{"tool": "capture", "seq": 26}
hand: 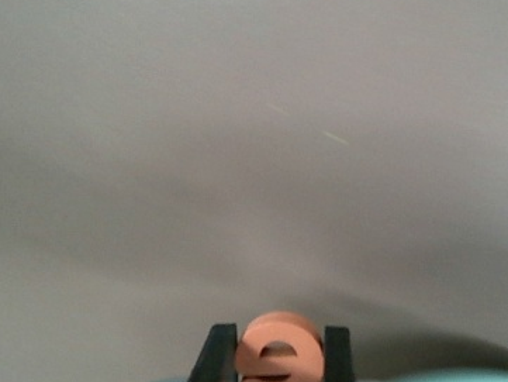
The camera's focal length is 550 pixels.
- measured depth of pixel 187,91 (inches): 8.0
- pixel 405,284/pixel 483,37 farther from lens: pixel 405,284
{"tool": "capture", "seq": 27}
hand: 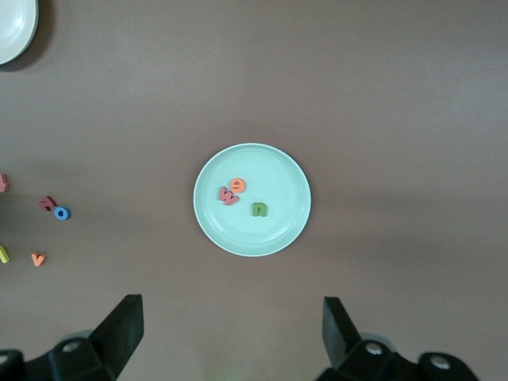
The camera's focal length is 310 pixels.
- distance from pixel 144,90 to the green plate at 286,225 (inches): 13.1
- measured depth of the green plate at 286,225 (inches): 21.5
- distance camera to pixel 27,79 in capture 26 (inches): 8.1
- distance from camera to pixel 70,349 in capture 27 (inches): 4.1
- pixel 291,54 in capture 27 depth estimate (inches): 19.1
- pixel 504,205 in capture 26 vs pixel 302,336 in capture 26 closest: pixel 302,336 in capture 26
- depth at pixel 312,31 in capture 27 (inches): 18.7
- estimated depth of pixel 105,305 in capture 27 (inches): 24.2
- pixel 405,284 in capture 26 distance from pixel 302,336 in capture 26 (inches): 3.2
